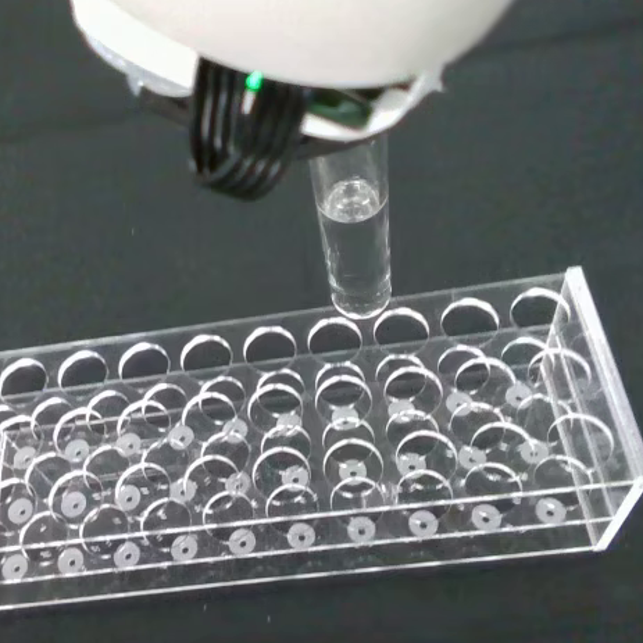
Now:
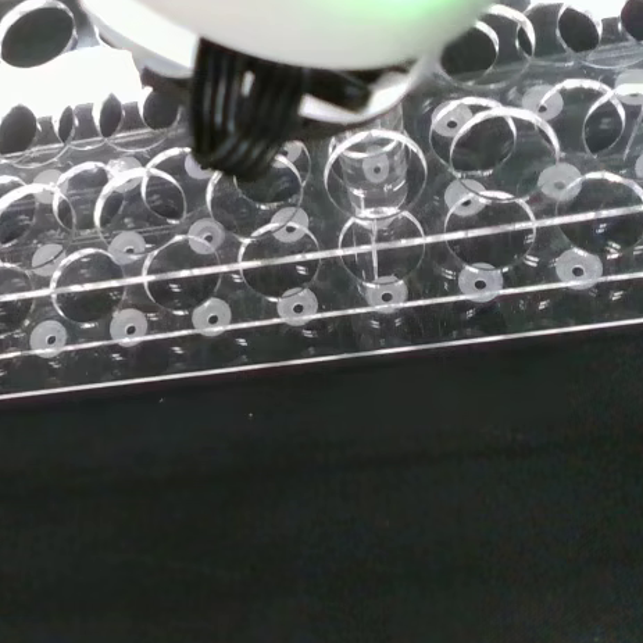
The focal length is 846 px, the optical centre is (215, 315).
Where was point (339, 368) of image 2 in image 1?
[331, 583]
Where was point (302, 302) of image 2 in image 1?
[304, 533]
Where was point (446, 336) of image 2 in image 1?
[403, 560]
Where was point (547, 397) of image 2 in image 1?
[470, 607]
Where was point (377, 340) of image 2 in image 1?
[356, 562]
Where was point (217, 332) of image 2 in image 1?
[246, 554]
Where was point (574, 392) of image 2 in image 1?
[487, 604]
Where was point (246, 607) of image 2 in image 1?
out of view
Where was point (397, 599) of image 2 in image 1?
out of view
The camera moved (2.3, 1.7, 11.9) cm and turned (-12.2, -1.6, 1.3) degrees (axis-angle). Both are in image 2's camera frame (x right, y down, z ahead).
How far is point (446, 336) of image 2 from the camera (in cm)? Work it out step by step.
Same point in image 1: (403, 560)
Lens distortion: small
With the camera's turn undone = (403, 560) rotated by (12.2, 1.6, -1.3) degrees = (424, 370)
Disparity in y = 370 - 336 = 34 px
Pixels from centre = 370 - 315 = 55 px
Depth = (focal length × move down - pixels from centre × move ahead) / disparity = (846 × 1.7 - 55 × 11.9) / 34 = (1438.2 - 654.5) / 34 = 783.7 / 34 = 23.1 cm
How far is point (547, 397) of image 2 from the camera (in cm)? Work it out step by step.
Same point in image 1: (470, 607)
Lens distortion: small
With the camera's turn undone = (470, 607) rotated by (12.2, 1.6, -1.3) degrees = (488, 412)
Disparity in x = 488 - 547 = -59 px
Pixels from centre = 488 - 215 = 273 px
Depth = (focal length × move right - pixels from centre × move ahead) / disparity = (846 × 2.3 - 273 × 11.9) / (-59) = (1945.8 - 3248.7) / (-59) = -1302.9 / (-59) = 22.1 cm
